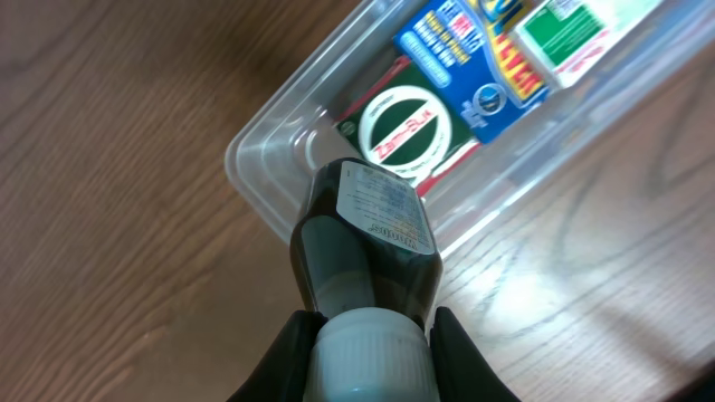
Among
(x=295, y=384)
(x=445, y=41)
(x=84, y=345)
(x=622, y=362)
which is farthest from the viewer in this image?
(x=84, y=345)

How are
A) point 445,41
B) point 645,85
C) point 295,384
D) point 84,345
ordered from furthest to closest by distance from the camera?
point 84,345, point 645,85, point 445,41, point 295,384

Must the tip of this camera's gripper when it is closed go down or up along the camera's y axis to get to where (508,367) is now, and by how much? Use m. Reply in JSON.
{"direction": "down", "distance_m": 0.116}

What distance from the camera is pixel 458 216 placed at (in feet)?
0.98

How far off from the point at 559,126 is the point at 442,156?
0.399ft

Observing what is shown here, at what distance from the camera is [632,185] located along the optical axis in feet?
0.93

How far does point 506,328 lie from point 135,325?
1.133 feet

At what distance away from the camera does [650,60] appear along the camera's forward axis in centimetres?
26.6

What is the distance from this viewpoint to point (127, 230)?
1.070 ft

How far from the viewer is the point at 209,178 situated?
0.31m

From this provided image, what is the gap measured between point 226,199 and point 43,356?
10.31 inches

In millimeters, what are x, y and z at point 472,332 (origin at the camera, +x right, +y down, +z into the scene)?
(99, 115, 320)

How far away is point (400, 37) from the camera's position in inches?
9.66

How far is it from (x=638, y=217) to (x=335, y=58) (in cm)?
27.0

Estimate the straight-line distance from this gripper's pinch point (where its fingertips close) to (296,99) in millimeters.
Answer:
145

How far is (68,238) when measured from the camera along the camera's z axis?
0.33 metres

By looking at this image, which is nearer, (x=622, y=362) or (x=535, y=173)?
(x=535, y=173)

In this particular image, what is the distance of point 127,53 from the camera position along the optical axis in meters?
0.29

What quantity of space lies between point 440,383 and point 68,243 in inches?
15.29

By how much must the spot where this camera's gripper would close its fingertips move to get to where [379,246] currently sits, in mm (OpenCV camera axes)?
(6, -22, 3)

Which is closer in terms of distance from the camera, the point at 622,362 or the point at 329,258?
the point at 329,258

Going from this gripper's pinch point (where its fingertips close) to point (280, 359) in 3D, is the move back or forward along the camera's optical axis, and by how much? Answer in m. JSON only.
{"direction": "back", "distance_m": 0.028}

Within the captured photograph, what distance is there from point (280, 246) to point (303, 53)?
16.1cm

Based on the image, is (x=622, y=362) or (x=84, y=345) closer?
(x=622, y=362)

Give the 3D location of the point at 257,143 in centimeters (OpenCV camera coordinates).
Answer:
(-5.9, -3.4, 21.1)

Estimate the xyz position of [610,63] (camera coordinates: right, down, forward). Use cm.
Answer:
(18.7, -10.4, 26.8)

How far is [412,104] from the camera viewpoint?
22.0 centimetres
